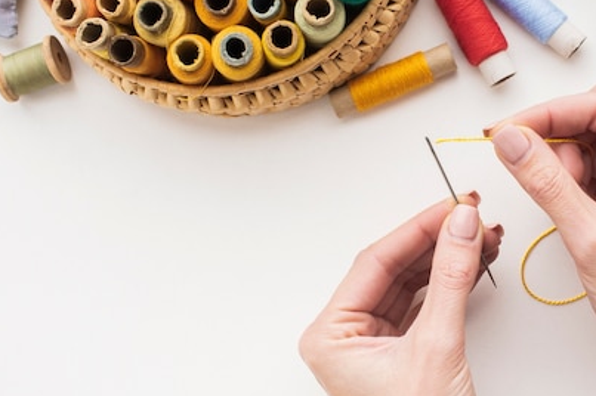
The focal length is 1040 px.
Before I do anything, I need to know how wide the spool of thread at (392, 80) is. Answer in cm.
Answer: 1.8 centimeters
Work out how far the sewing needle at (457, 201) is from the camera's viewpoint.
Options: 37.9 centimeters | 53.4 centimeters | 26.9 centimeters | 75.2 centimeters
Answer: 53.4 centimeters
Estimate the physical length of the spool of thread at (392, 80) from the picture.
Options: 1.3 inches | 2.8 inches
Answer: 2.8 inches
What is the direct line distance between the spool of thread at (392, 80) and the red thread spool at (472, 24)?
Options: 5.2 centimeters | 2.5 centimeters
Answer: 5.2 centimeters
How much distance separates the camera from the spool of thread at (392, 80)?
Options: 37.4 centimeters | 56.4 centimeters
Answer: 56.4 centimeters
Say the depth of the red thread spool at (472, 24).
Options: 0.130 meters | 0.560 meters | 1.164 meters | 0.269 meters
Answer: 0.560 meters
